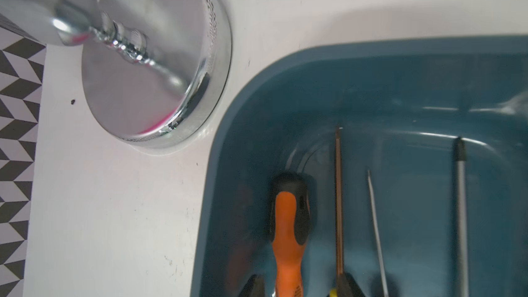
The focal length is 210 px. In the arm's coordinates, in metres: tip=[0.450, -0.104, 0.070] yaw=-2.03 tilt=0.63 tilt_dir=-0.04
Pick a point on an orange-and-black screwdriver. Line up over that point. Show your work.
Orange-and-black screwdriver: at (289, 235)
Spot straight below the gripper: (303, 253)
Offset right in the image ≈ -0.007 m
Offset up in the image ≈ 0.010 m
Image right, in the arm's axes = (cos(yaw), sin(yaw)) = (cos(-2.03), sin(-2.03)) = (-0.443, -0.896)
Image up, in the arm's axes = (-sin(yaw), cos(yaw)) = (0.896, -0.443)
Move = offset right · image right + offset up · image up = -0.007 · (-0.443, -0.896) + 0.010 · (0.896, -0.443) = (0.012, 0.002) m
Goal = tip + move = (0.450, -0.104) + (0.012, 0.002) = (0.462, -0.102) m
Distance to move = √(0.012² + 0.002²) = 0.012 m
Already lined up (within 0.02 m)? 0.012 < 0.02, so yes
